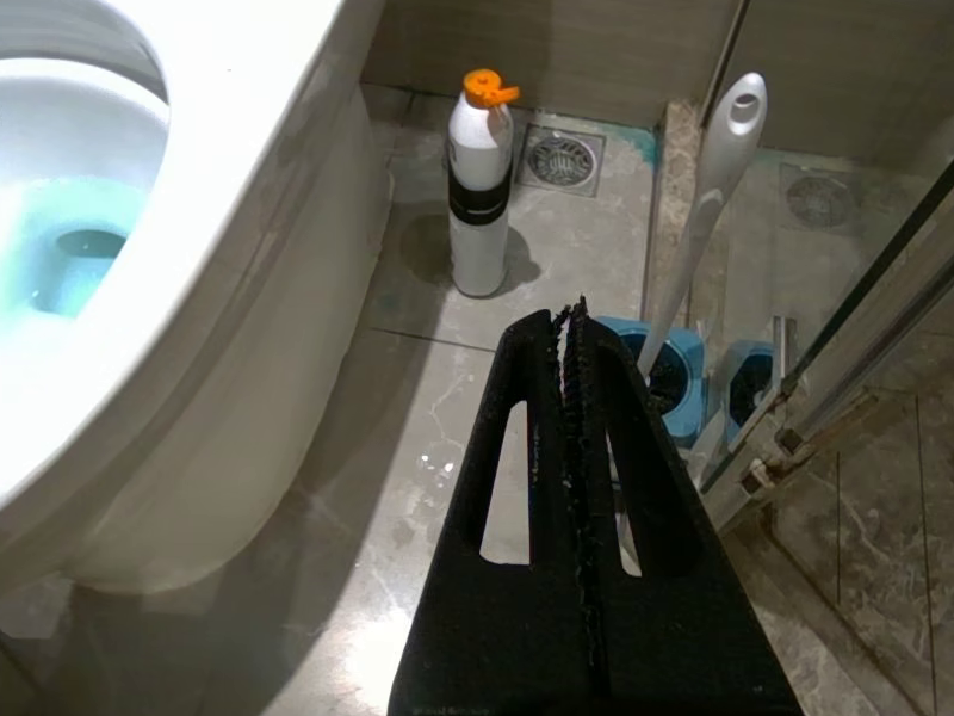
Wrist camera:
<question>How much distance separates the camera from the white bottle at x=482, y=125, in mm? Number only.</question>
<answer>658</answer>
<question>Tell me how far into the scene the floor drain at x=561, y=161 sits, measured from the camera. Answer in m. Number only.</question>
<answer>0.960</answer>
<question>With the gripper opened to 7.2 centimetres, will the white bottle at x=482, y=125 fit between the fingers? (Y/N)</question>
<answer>Y.</answer>
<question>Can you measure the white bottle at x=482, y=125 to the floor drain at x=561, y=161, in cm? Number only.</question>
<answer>32.2</answer>
